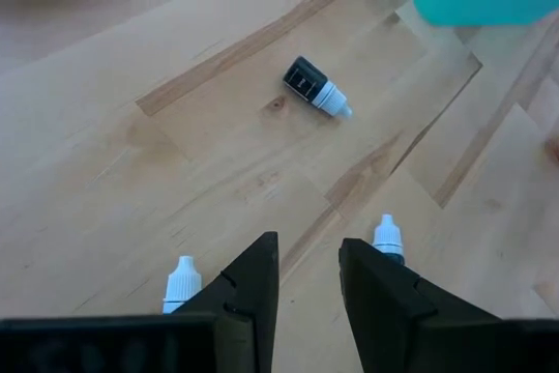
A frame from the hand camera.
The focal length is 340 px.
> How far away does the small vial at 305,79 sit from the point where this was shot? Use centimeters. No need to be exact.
21 centimeters
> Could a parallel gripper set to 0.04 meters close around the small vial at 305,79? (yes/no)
Yes
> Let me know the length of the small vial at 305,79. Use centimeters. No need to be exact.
5 centimeters
